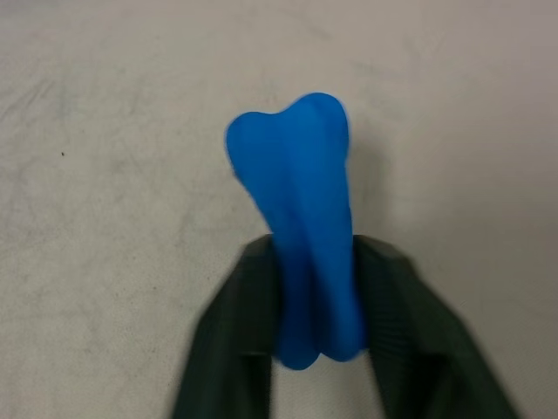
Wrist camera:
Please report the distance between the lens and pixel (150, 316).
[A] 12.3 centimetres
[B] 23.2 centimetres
[A]
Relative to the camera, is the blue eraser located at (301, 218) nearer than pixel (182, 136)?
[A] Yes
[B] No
[A]
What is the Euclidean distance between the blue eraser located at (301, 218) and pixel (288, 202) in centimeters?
0.5 centimetres
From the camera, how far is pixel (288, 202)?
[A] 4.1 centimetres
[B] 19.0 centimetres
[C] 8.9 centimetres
[C]
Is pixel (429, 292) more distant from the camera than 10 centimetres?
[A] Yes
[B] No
[B]
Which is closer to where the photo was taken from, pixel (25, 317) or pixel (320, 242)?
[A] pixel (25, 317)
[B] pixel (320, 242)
[B]
